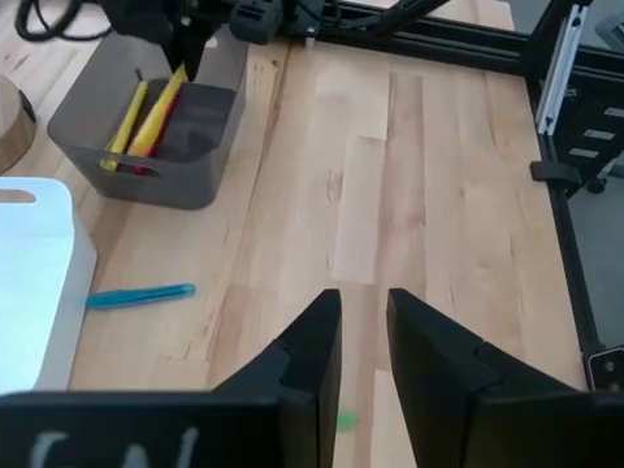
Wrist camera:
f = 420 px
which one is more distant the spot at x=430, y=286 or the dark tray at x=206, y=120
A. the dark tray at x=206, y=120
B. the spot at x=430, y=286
A
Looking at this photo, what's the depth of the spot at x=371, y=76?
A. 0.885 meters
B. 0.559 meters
B
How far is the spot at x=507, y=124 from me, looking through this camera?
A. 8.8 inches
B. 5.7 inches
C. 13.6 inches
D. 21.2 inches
D
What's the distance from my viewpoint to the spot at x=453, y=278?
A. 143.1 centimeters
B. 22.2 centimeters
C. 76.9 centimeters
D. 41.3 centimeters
D
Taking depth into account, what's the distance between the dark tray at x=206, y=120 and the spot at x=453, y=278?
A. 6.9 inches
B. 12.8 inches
B
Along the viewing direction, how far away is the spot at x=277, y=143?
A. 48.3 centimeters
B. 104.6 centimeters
A
